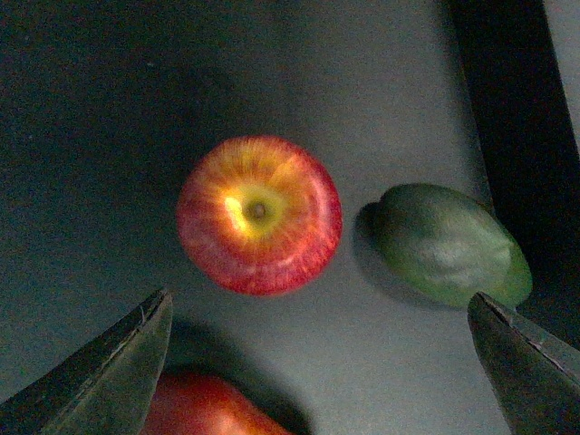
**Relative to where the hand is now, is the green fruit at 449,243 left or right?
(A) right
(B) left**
A

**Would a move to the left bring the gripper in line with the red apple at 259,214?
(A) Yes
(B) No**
A

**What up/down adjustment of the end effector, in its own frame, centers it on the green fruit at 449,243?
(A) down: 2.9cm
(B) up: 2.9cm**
A

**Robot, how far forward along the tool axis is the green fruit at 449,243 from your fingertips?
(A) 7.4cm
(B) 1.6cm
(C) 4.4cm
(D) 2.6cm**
A

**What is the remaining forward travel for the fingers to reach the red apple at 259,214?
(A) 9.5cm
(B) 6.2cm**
B

